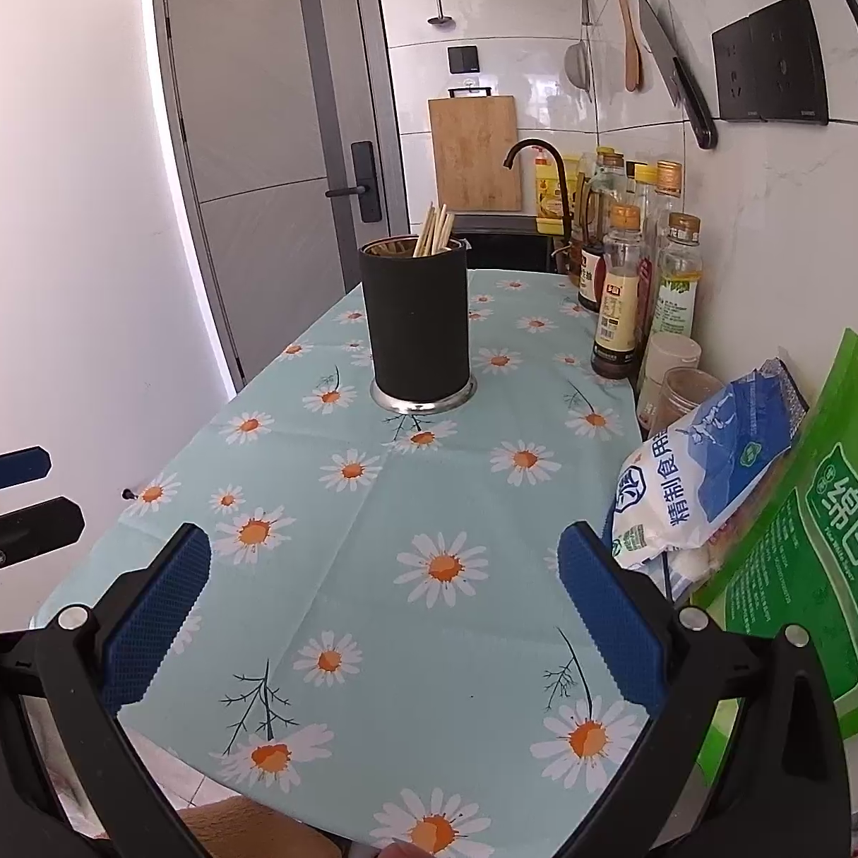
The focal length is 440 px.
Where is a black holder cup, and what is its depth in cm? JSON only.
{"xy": [415, 298], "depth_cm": 38.9}
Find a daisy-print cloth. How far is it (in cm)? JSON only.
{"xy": [384, 664], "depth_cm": 23.3}
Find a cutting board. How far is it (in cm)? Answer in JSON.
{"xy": [474, 129], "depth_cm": 104.9}
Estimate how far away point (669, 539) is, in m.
0.235
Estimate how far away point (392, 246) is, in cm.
45.0
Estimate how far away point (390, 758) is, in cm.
18.1
